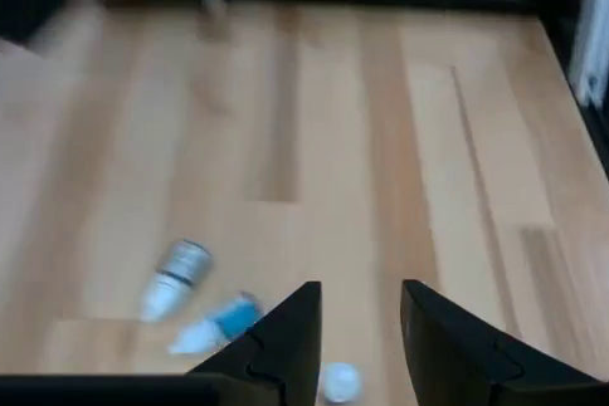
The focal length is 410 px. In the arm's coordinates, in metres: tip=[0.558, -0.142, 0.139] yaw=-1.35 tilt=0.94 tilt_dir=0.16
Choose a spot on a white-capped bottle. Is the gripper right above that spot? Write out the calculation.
White-capped bottle: at (340, 380)
Spot straight below the gripper: (334, 381)
Error right in the image ≈ 0.003 m
Error up in the image ≈ 0.000 m
Image right, in the arm's axes = (cos(yaw), sin(yaw)) = (cos(-1.35), sin(-1.35)) = (0.219, -0.976)
Image up, in the arm's axes = (-sin(yaw), cos(yaw)) = (0.976, 0.219)
Move = error right × image right + error up × image up = 0.003 × (0.219, -0.976) + 0.000 × (0.976, 0.219) = (0.001, -0.003) m
Target = tip + move = (0.558, -0.142) + (0.001, -0.003) = (0.559, -0.145) m
Length of the move = √(0.001² + (-0.003)²) = 0.003 m
Lined up (within 0.02 m)? 0.003 < 0.02, so yes
